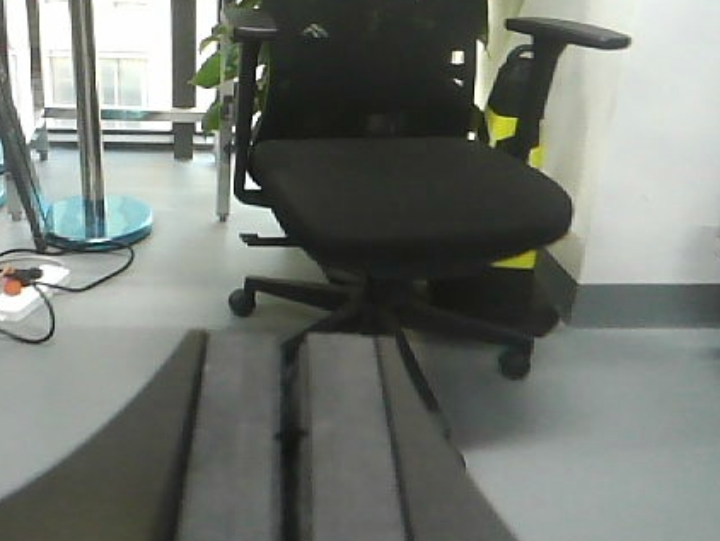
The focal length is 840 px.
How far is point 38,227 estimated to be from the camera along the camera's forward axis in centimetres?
197.5

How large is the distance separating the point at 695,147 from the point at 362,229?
89.6cm

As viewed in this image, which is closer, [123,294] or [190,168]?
[123,294]

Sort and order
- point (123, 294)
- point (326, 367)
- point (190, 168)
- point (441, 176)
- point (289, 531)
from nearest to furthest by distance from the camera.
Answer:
point (289, 531) < point (326, 367) < point (441, 176) < point (123, 294) < point (190, 168)

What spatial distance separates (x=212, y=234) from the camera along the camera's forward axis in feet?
7.410

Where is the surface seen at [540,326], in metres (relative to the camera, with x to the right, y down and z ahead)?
(0.391, 0.120, 1.911)

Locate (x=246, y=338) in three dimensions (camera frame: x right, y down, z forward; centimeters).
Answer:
(-1.5, 0.9, 10.9)

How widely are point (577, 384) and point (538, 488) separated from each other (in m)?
0.359

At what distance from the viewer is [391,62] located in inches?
67.31

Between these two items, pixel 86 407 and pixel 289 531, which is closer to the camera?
pixel 289 531

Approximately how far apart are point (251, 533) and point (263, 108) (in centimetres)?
166.3

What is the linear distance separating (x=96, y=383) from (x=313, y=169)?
58.9cm

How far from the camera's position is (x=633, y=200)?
1848mm

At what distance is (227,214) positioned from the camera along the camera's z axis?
93.20 inches

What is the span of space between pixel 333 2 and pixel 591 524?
3.394 ft

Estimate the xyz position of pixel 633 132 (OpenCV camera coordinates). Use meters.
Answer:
(0.558, -0.287, 1.784)

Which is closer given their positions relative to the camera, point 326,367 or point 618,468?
point 326,367

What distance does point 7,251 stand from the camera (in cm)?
203.9

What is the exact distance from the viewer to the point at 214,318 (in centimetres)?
185.0

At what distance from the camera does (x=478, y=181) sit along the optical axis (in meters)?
1.447

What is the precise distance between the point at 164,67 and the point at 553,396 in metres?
1.722

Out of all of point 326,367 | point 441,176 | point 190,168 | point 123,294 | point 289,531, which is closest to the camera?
point 289,531

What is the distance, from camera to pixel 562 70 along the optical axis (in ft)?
6.382
